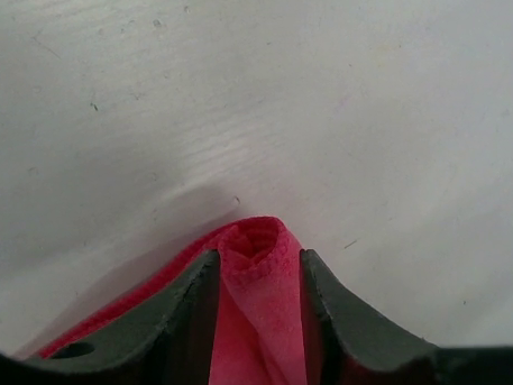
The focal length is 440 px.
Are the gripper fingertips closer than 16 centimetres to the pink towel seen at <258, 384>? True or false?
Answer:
true
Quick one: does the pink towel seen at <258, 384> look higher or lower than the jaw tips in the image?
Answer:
lower
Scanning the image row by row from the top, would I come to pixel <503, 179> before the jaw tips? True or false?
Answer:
true
